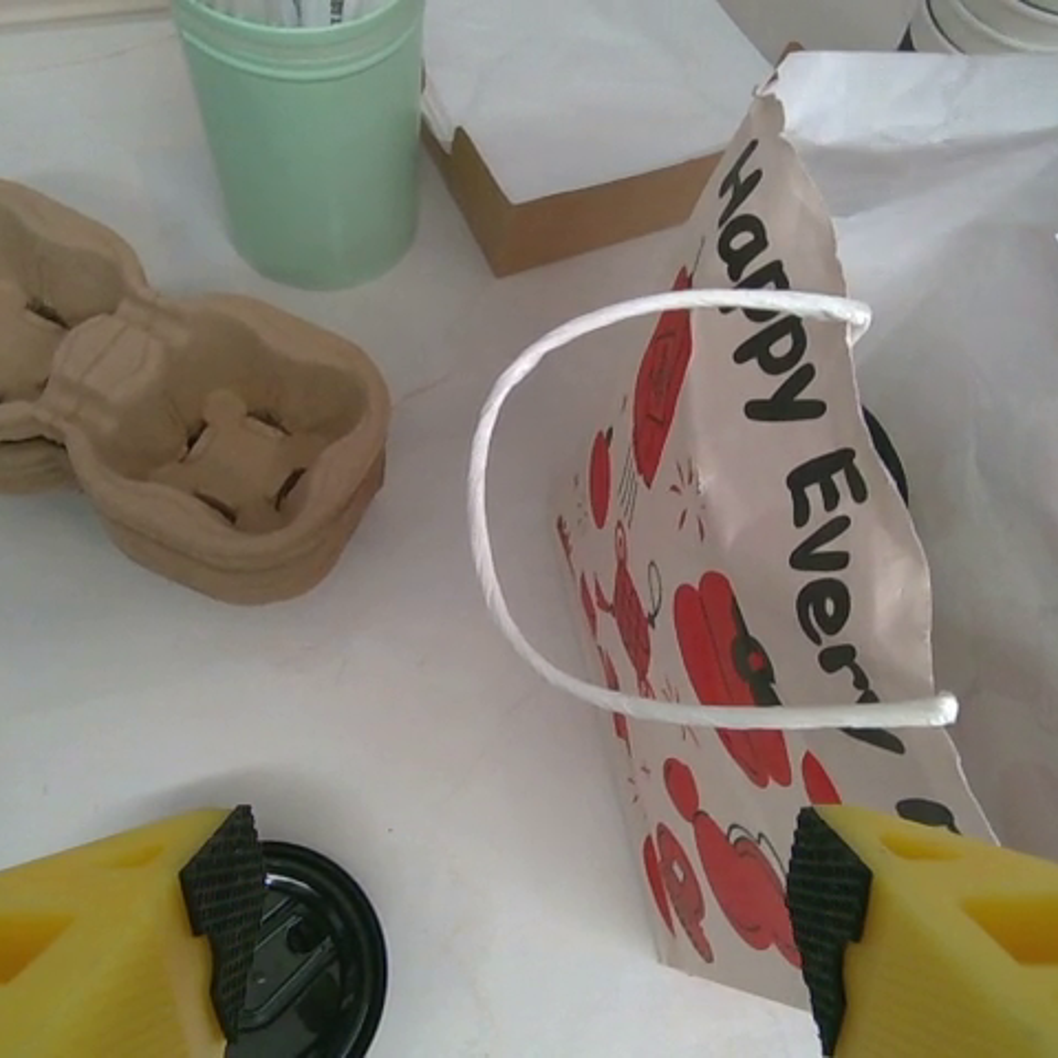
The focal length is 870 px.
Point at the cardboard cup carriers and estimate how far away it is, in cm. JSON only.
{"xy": [100, 389], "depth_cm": 32.3}
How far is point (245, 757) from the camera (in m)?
0.370
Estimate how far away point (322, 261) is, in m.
0.444
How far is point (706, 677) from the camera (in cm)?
23.1
